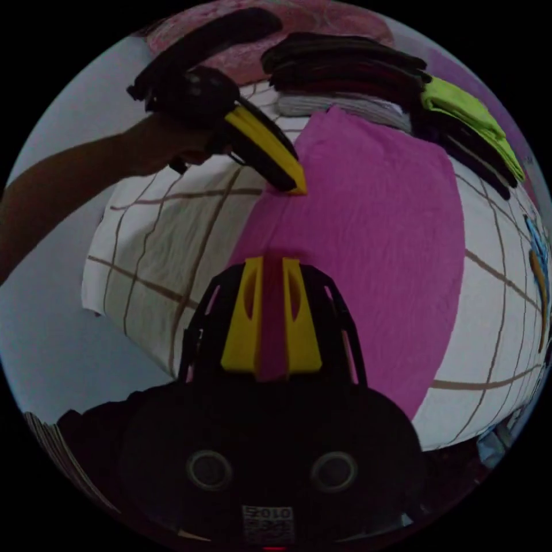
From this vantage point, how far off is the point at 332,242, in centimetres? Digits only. 21.3
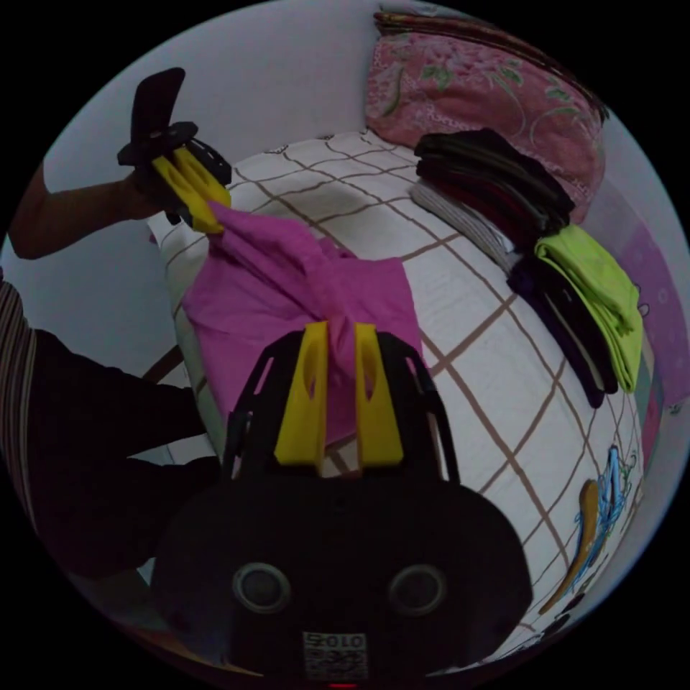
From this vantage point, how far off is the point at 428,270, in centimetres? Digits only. 41.5
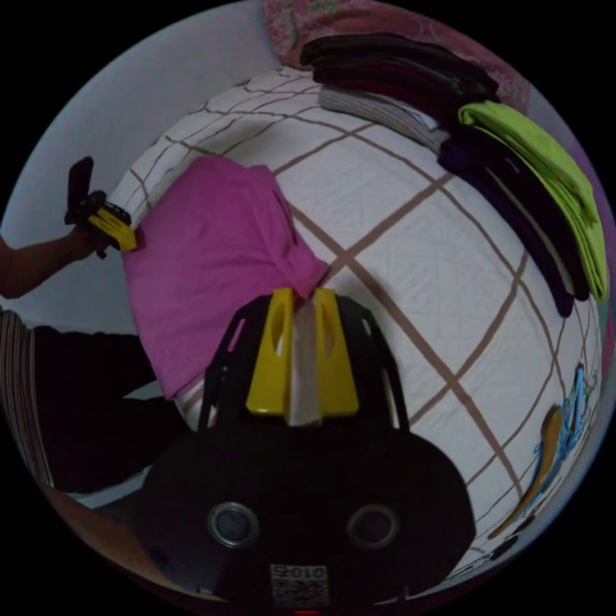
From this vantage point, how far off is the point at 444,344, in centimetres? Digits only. 20.5
